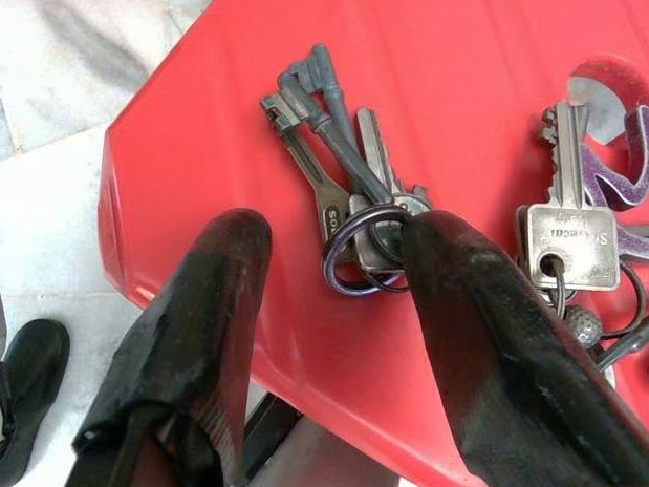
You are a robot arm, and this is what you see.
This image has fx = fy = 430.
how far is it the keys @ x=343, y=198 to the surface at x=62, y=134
Measured point to point, the keys @ x=343, y=198 and the surface at x=62, y=134 are 61.2cm apart.
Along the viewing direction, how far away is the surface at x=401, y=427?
From where the picture was taken, the surface at x=401, y=427 is about 10.0cm away.
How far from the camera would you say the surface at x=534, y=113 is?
The camera sees the surface at x=534, y=113 at a depth of 13.9cm.
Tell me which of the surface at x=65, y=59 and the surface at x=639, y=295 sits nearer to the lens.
Of the surface at x=65, y=59 and the surface at x=639, y=295, the camera is closer to the surface at x=639, y=295.
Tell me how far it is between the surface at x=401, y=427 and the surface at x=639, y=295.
A straight line from the surface at x=401, y=427 to the surface at x=639, y=295 would be 7.5cm long.
